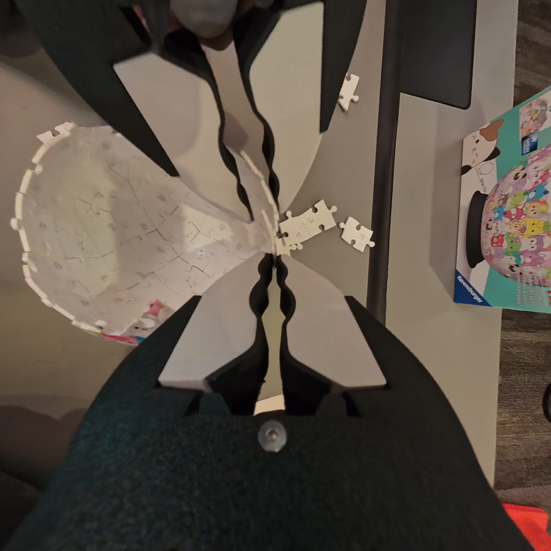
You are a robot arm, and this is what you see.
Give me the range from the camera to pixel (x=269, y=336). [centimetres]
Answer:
22.1 centimetres
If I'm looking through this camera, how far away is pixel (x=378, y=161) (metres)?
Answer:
0.247 metres
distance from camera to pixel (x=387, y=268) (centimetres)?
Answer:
24.8 centimetres
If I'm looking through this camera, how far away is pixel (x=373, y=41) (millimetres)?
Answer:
247 millimetres
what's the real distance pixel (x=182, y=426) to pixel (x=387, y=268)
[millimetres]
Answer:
246 millimetres
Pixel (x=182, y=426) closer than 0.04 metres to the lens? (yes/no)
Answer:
No
